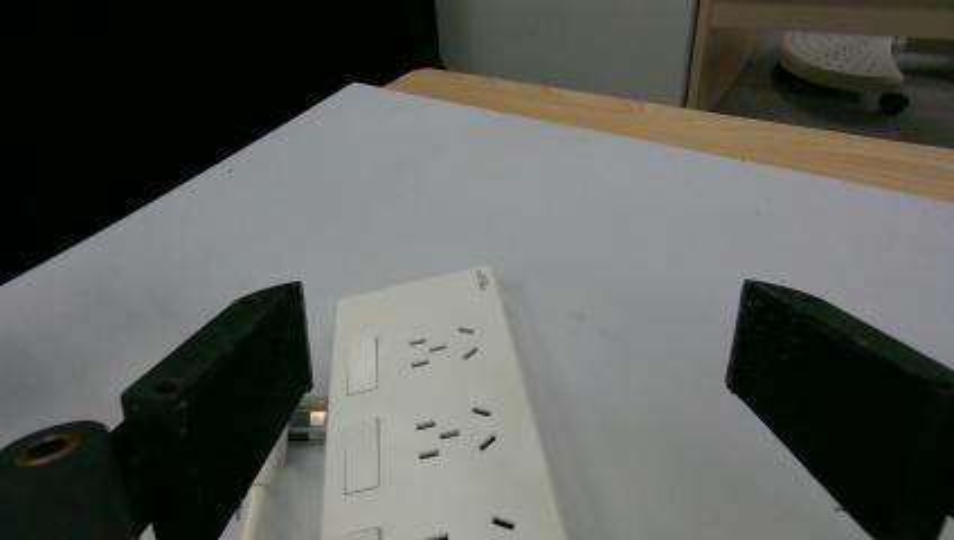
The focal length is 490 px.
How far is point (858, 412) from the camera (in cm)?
7.2
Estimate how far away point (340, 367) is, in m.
0.225
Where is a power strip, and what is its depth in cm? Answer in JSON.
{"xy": [435, 464], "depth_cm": 18.4}
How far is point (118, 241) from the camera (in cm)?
38.1
